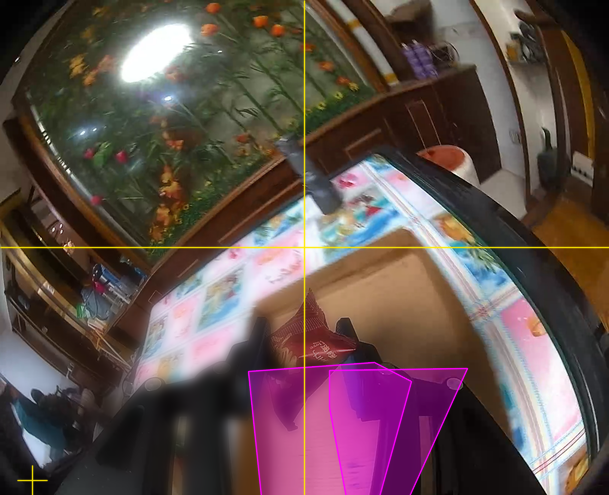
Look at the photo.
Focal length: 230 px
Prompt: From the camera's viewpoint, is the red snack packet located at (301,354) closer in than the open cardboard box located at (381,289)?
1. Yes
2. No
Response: 1

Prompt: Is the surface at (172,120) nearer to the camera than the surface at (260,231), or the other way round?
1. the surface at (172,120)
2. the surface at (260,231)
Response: 2

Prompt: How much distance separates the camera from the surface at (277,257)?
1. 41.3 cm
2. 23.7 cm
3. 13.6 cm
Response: 1

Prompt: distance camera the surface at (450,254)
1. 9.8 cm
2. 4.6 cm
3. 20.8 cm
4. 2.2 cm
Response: 3

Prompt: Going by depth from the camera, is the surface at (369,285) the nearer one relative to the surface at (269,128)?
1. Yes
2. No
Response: 1

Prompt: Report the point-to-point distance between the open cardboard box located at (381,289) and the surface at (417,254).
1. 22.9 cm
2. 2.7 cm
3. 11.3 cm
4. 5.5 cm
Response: 4

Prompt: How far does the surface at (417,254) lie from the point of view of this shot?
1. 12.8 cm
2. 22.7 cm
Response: 2

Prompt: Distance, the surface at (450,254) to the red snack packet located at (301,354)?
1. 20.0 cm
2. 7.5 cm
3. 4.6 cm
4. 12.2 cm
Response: 1

